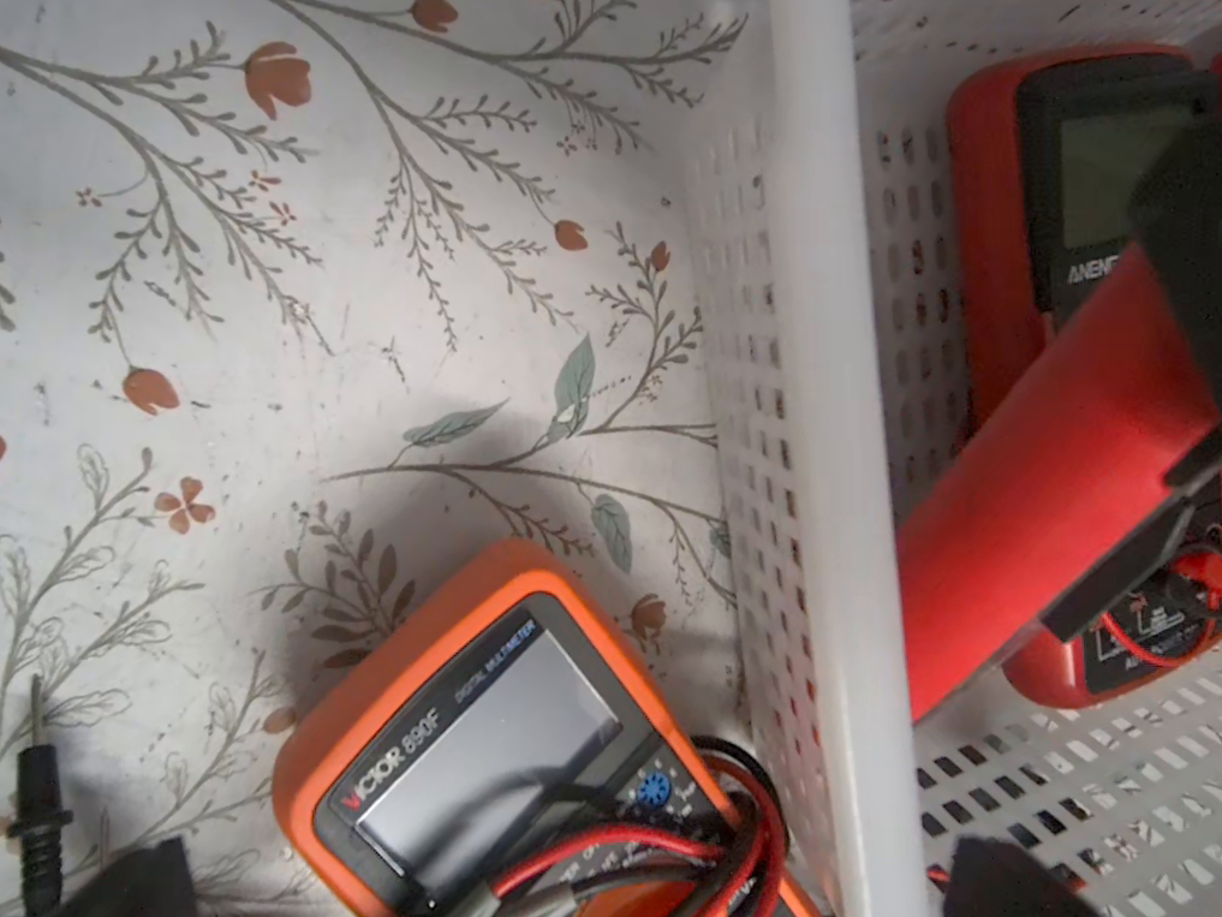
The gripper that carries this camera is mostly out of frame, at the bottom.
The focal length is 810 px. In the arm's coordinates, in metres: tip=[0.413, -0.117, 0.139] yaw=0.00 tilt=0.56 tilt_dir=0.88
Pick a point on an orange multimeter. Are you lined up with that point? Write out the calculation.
Orange multimeter: at (529, 770)
Where the gripper would land: (415, 663)
Error right in the image ≈ 0.026 m
Error up in the image ≈ -0.027 m
Image right, in the arm's axes = (cos(yaw), sin(yaw)) = (cos(0.00), sin(0.00)) = (1.000, 0.000)
Image up, in the arm's axes = (-sin(yaw), cos(yaw)) = (0.000, 1.000)
Move = error right × image right + error up × image up = 0.026 × (1.000, 0.000) + (-0.027) × (0.000, 1.000) = (0.026, -0.027) m
New position = tip + move = (0.413, -0.117) + (0.026, -0.027) = (0.439, -0.144) m
Distance to move = √(0.026² + (-0.027)²) = 0.037 m
Lined up (within 0.02 m)? 0.037 ≥ 0.02, so no
